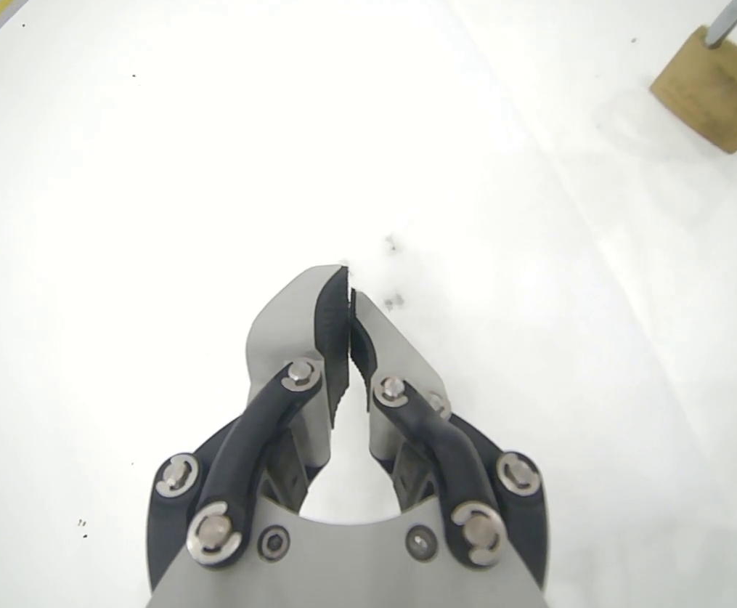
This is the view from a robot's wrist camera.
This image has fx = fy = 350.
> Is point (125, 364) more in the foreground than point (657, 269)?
No.
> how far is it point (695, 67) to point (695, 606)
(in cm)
21.1 cm.
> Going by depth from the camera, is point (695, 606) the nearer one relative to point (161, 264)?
Yes.
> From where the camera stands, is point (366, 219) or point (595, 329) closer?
Point (595, 329).
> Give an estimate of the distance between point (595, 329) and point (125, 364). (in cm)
23.9 cm.
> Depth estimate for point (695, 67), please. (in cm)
12.3 cm.
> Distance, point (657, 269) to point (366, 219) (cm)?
12.6 cm.
